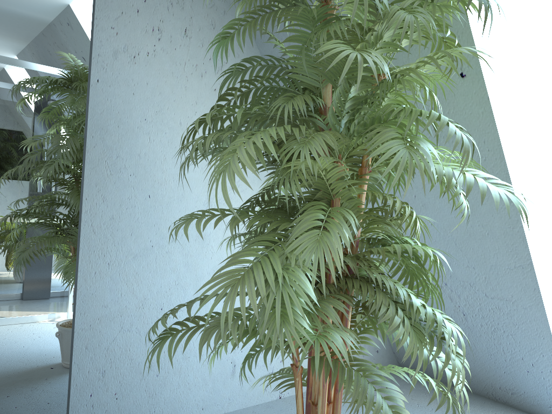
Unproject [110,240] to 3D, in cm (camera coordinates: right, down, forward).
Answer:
(-70, 14, 203)

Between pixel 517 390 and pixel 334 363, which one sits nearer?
pixel 334 363

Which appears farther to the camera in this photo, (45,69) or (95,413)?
(95,413)

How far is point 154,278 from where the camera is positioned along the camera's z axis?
7.11 feet

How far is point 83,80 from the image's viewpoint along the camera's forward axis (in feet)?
6.42

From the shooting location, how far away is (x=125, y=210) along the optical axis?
2.07 meters

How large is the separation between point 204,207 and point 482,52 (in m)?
1.52

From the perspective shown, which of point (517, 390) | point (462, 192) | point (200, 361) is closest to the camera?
point (462, 192)

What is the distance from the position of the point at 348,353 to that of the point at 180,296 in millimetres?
1072

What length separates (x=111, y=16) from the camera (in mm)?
2004

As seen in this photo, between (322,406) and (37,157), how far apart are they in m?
1.40

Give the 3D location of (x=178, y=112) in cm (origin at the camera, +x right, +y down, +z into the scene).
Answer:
(-45, -44, 221)

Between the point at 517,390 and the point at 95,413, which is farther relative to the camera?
the point at 517,390

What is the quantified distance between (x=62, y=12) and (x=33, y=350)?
1.34m

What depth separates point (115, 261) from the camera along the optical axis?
2.05 metres

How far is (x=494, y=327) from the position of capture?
2.49m

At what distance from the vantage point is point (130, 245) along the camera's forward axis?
209 centimetres

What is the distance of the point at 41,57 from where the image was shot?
73.0 inches

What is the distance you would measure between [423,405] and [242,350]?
3.62 feet

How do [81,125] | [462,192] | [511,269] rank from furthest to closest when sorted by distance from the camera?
[511,269] > [81,125] > [462,192]

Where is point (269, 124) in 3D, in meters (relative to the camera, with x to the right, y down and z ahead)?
(-0.02, -0.23, 1.34)

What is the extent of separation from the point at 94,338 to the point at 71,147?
80cm

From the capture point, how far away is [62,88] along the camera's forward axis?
6.25ft
